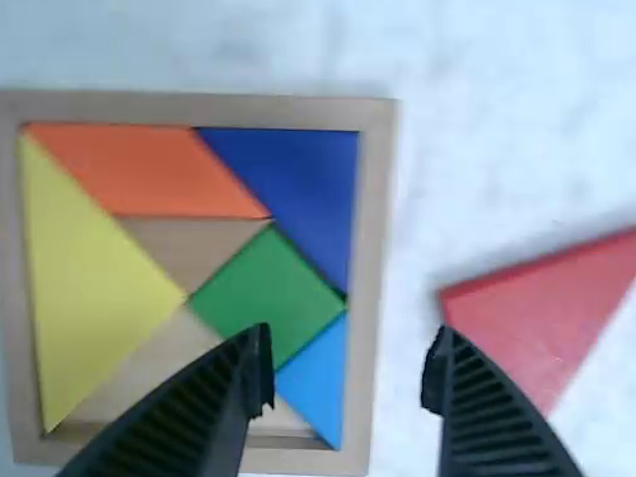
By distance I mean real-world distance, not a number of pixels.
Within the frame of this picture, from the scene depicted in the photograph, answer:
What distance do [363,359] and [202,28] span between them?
0.365 feet

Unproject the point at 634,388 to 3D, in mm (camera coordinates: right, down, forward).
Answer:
(103, 49, 194)

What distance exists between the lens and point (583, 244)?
0.18m

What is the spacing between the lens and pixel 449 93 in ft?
0.56

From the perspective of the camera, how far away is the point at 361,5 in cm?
16.4

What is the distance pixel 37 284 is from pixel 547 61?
16.5 centimetres

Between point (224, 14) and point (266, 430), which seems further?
point (266, 430)

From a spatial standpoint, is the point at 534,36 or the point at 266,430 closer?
the point at 534,36

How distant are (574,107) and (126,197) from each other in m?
0.13

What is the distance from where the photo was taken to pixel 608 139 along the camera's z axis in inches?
6.81

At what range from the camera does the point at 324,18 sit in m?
0.17

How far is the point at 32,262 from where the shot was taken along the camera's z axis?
176mm

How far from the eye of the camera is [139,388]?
0.634 feet

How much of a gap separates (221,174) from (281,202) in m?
0.02

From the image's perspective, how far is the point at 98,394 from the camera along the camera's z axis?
193 mm

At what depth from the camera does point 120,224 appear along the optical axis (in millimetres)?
174

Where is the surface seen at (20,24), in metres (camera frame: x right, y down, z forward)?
(-0.086, -0.062, 0.166)

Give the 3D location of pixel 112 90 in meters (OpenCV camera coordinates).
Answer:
(-0.059, -0.042, 0.164)

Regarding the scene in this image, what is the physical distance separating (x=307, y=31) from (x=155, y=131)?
5.2cm
